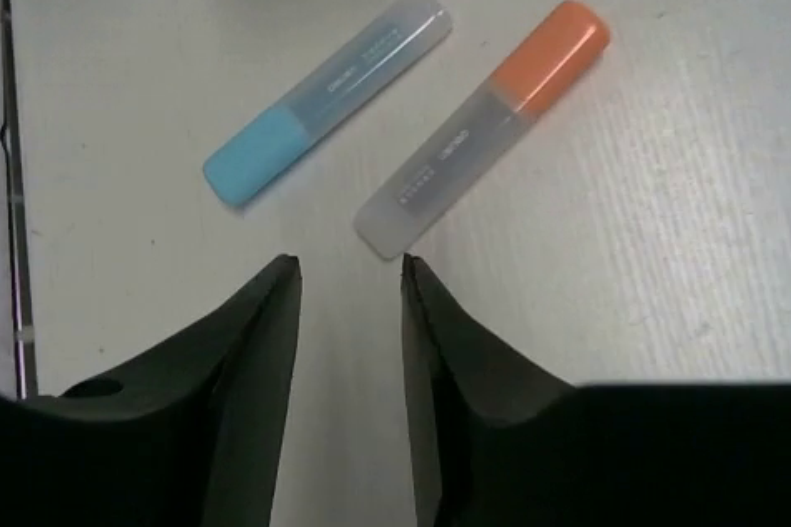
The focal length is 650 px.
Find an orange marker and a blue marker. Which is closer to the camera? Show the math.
Orange marker: at (567, 44), depth ~ 23.5 cm
Blue marker: at (265, 148), depth ~ 26.1 cm
Comparison: 23.5 < 26.1
Answer: orange marker
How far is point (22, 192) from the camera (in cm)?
30.9
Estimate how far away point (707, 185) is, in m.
0.231
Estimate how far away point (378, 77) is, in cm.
26.1
